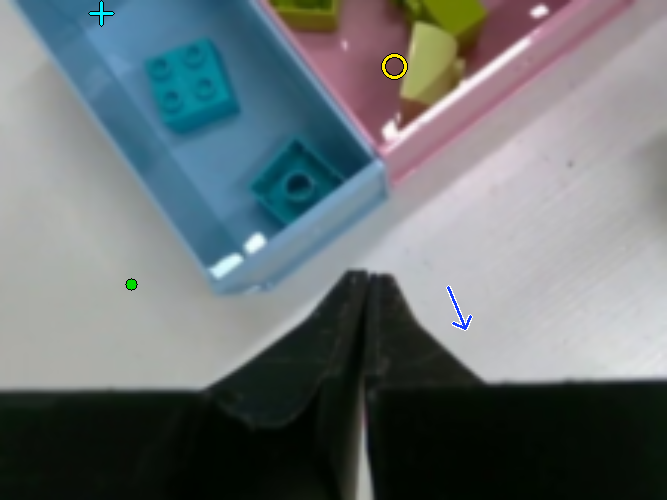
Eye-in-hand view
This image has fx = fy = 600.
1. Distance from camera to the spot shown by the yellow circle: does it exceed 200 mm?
yes
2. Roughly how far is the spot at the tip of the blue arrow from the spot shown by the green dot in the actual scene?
156 mm
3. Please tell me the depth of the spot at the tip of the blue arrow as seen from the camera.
270 mm
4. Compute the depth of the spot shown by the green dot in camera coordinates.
290 mm
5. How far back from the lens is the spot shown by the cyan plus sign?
297 mm
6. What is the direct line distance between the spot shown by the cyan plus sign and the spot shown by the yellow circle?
146 mm
